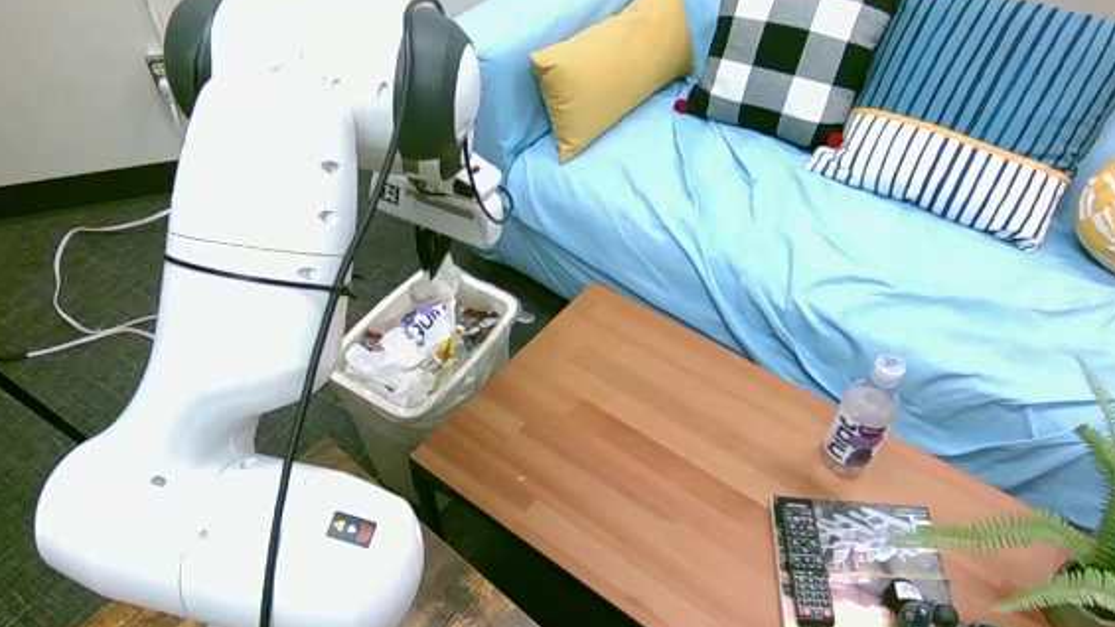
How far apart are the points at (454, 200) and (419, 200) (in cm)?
7.1
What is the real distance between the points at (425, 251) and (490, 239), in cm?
12.4
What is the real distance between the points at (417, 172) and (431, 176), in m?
0.017
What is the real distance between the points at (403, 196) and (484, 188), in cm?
13.6
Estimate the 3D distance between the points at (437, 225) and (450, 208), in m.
0.040
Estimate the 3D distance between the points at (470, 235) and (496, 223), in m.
0.040
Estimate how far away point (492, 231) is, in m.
1.085
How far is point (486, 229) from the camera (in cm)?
107.1
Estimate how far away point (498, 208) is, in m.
1.084
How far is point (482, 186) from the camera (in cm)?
104.3
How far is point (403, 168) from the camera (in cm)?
93.0
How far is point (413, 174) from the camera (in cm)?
93.7
